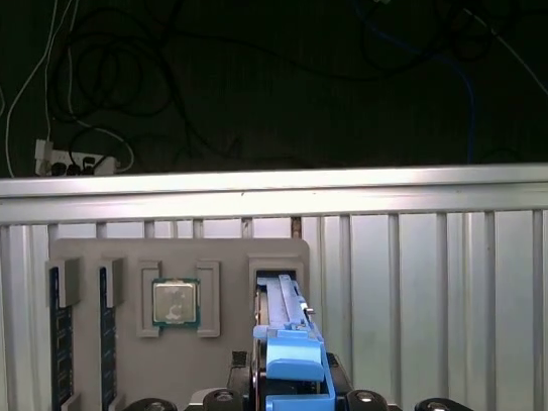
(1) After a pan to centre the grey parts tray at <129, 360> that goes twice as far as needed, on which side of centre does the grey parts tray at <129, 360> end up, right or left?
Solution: Right
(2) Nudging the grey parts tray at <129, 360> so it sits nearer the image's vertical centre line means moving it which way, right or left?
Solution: Right
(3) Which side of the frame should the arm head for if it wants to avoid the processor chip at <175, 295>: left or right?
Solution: Right
